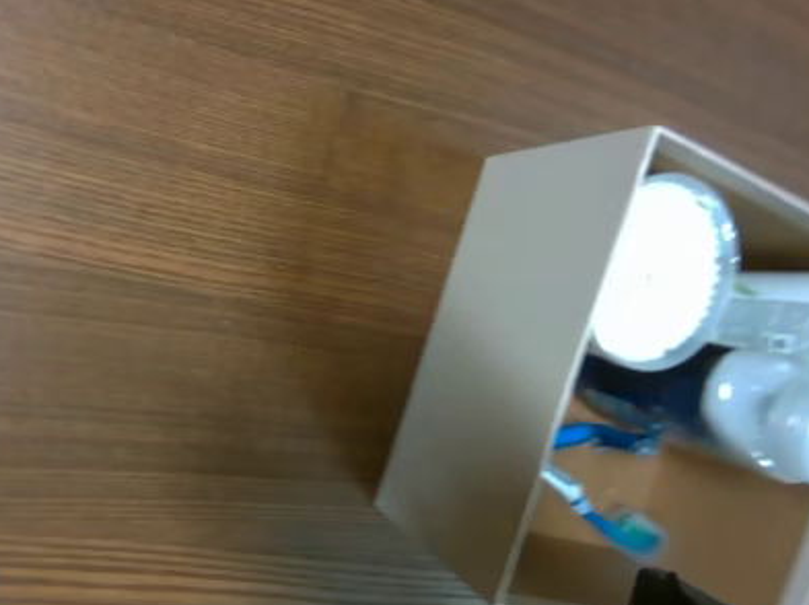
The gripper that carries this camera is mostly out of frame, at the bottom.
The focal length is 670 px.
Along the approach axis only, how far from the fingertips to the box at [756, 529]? About 8.0 in.
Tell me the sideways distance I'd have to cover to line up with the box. Right 9.2 in.
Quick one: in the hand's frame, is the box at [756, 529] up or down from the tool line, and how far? Down 6.2 in.
